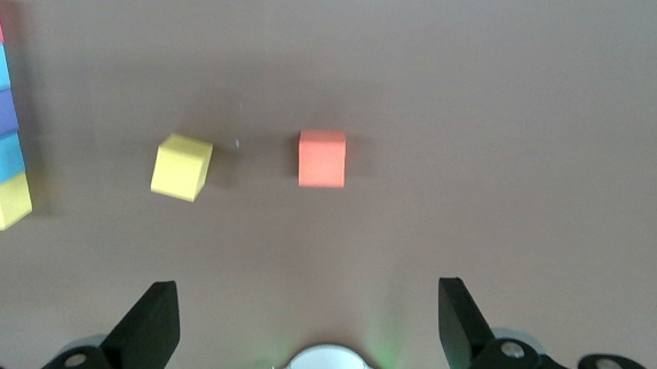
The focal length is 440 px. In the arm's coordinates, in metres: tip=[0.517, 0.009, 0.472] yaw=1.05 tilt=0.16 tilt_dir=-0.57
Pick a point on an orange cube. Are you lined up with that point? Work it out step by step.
Orange cube: at (321, 146)
Where the gripper would land: (329, 77)
Error right in the picture ≈ -0.012 m
Error up in the picture ≈ -0.083 m
Picture right, in the arm's axes = (cos(yaw), sin(yaw)) = (cos(1.05), sin(1.05)) = (0.498, 0.867)
Picture up, in the arm's axes = (-sin(yaw), cos(yaw)) = (-0.867, 0.498)
Move = error right · picture right + error up · picture up = -0.012 · (0.498, 0.867) + (-0.083) · (-0.867, 0.498) = (0.066, -0.052) m
New position = tip + move = (0.517, 0.009) + (0.066, -0.052) = (0.583, -0.043) m
Distance to move = √(0.066² + (-0.052)²) = 0.084 m
Lined up (within 0.02 m)? 0.084 ≥ 0.02, so no
